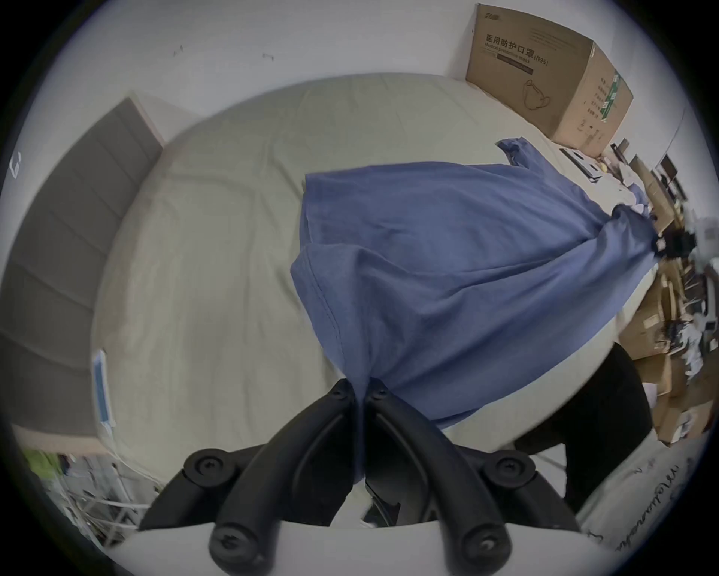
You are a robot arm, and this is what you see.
The spot at (240, 320) closer than the spot at (193, 182)? Answer yes or no.
Answer:
yes
Let me check the distance from the spot at (237, 411) to the spot at (265, 142).
Answer:
around 50.6 cm
The spot at (279, 231) — depth?
Answer:
around 27.1 cm
Of the spot at (265, 142) and the spot at (330, 403), which lies nearer to the camera?
Answer:
the spot at (330, 403)
Please tell me the depth of the spot at (267, 305) as seen from the camera.
Answer:
around 23.4 cm
